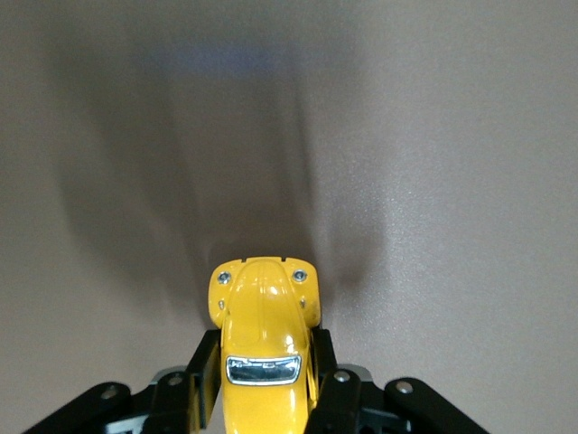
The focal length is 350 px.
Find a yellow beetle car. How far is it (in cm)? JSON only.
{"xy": [264, 298], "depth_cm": 13.5}
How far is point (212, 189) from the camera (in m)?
0.15
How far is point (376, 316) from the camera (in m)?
0.16
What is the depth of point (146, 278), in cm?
16.2
